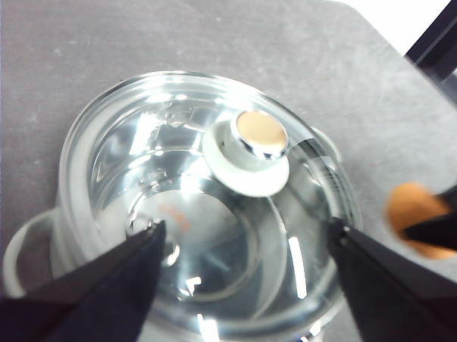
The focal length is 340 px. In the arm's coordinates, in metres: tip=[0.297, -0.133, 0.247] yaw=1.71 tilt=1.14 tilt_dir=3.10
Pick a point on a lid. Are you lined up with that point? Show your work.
Lid: at (248, 268)
Going straight down, the gripper lands at: (186, 315)
Gap right in the picture ≈ 0.082 m
Gap up in the picture ≈ 0.094 m
Picture right, in the arm's axes = (cos(yaw), sin(yaw)) = (cos(1.71), sin(1.71)) = (-0.139, 0.990)
Picture up, in the arm's axes = (-sin(yaw), cos(yaw)) = (-0.990, -0.139)
Move = gap right * picture right + gap up * picture up = 0.082 * (-0.139, 0.990) + 0.094 * (-0.990, -0.139) = (-0.104, 0.068) m
New position = tip + move = (0.297, -0.133) + (-0.104, 0.068) = (0.193, -0.065) m
Length of the move = sqrt((-0.104)^2 + 0.068^2) = 0.124 m
Lined up (within 0.02 m)? 0.124 >= 0.02, so no
